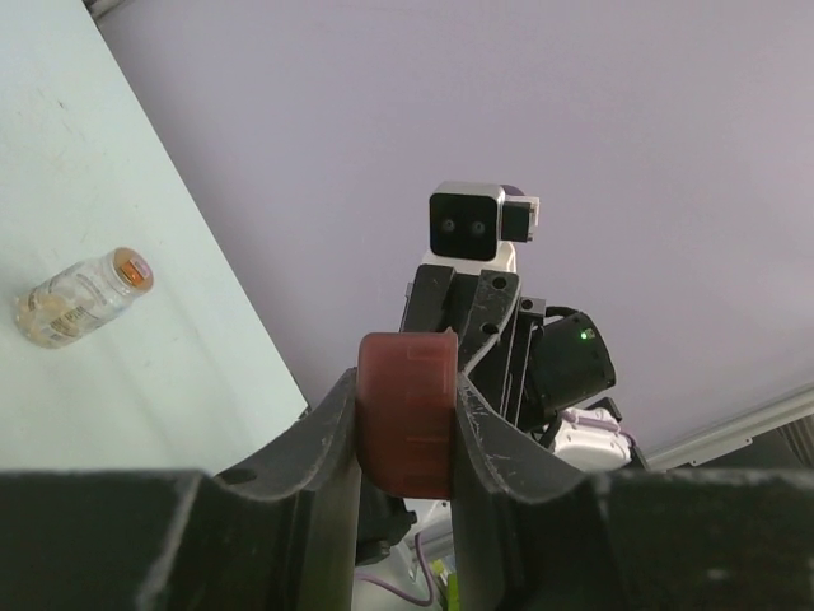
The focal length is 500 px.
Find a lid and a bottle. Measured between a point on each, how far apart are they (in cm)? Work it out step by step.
Lid: at (131, 266), depth ~ 38.2 cm
Bottle: at (85, 295), depth ~ 37.2 cm
Offset in the image plane ~ 3.7 cm
Depth offset = 38.2 - 37.2 = 1.0 cm
Total distance = sqrt(offset in the image plane**2 + depth offset**2) = sqrt(3.7**2 + 1.0**2) = 3.8 cm
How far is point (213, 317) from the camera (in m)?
0.636
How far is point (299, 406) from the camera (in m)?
0.745
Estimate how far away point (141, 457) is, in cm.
43.1
